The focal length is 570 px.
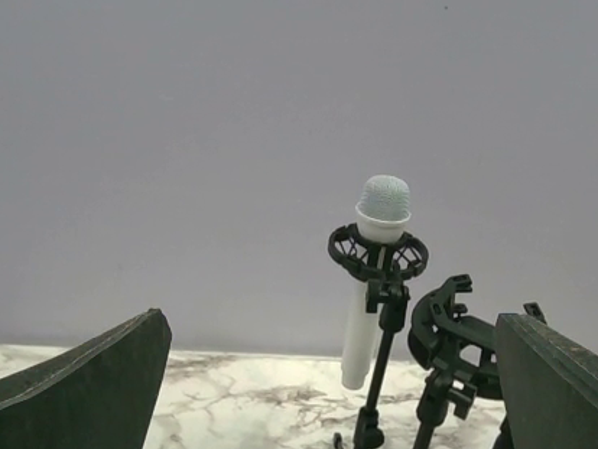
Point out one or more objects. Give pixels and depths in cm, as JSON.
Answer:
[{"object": "microphone", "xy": [363, 335], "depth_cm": 54.9}, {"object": "stands", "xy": [374, 390], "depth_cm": 49.5}]

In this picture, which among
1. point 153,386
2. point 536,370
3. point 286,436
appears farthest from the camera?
point 286,436

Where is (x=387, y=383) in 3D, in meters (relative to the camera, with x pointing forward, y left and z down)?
(0.788, -0.127, 0.227)

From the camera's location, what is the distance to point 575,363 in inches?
3.85

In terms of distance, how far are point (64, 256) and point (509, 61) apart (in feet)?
1.961

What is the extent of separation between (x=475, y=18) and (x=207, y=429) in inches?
22.57

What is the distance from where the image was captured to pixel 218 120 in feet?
2.227

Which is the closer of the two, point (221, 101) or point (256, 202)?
point (221, 101)

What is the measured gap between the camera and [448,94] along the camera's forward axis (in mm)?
676

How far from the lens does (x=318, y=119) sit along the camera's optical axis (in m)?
0.683

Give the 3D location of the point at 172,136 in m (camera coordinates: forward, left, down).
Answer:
(0.684, 0.145, -0.102)

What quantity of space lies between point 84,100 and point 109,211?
0.136 metres

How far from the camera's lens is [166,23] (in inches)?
24.82

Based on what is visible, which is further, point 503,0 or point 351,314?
point 503,0

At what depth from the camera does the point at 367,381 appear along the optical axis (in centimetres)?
76.1

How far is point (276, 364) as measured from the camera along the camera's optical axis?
799 mm

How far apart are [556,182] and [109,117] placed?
1.856ft

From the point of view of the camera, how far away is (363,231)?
50.8 centimetres
